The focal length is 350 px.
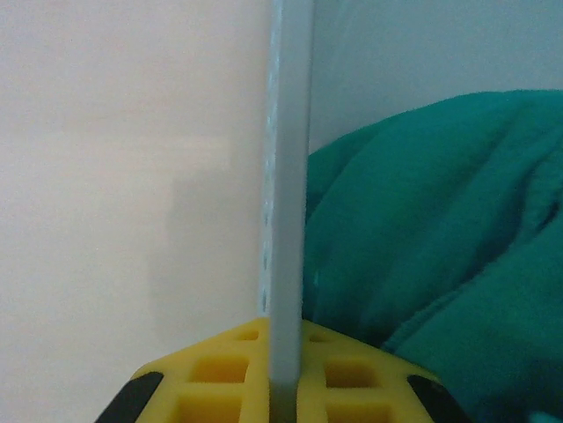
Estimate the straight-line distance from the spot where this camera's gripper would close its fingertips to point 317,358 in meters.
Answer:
0.03

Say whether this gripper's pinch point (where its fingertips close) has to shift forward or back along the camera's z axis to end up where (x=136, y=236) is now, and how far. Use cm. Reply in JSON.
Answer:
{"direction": "forward", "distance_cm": 4.5}

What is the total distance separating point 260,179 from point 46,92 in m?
0.09

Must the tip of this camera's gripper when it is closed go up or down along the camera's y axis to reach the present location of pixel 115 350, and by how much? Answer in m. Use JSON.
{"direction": "down", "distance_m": 0.023}

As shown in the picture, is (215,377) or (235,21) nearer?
(215,377)

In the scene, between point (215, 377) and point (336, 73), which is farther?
point (336, 73)

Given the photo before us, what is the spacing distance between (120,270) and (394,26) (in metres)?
0.15

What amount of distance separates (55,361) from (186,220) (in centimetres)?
7.5

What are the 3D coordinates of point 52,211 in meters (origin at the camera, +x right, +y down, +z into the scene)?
(-0.088, 0.000, 0.132)

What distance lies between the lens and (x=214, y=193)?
144mm

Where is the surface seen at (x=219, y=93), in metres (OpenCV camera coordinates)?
(-0.025, -0.049, 0.142)

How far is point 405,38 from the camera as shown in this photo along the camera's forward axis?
14.5 cm

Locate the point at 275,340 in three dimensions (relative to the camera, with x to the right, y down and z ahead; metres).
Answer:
(-0.001, 0.024, 0.064)

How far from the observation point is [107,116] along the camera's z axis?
13.5 cm

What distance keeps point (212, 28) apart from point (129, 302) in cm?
11.7

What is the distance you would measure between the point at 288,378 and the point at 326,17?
139 millimetres

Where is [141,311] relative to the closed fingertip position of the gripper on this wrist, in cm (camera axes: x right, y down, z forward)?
(-5.8, 0.7, 4.6)

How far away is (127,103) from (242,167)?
51mm

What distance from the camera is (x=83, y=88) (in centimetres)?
13.2

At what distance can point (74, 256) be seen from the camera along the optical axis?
0.441 ft

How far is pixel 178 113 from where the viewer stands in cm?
14.0

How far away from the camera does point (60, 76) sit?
0.13m

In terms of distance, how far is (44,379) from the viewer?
134mm

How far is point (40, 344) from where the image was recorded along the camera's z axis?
0.13 m

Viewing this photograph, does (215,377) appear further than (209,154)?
No
